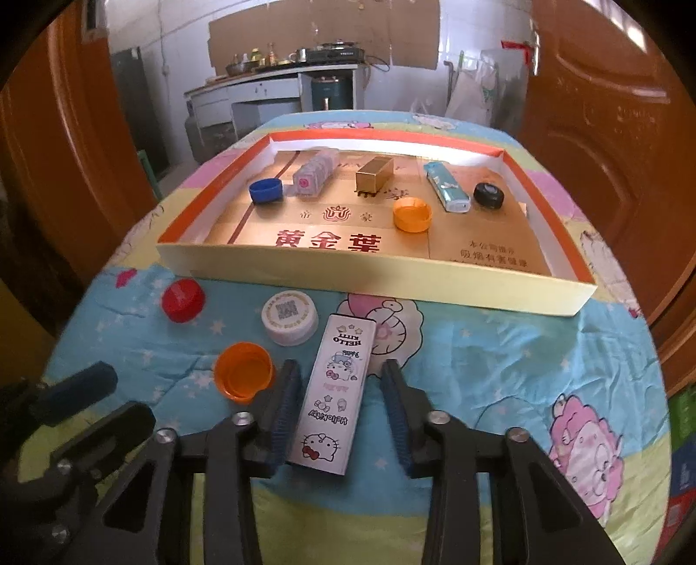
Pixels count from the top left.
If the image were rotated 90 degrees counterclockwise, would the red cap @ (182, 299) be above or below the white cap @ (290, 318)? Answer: below
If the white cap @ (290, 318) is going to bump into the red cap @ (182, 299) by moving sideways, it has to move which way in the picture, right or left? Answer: left
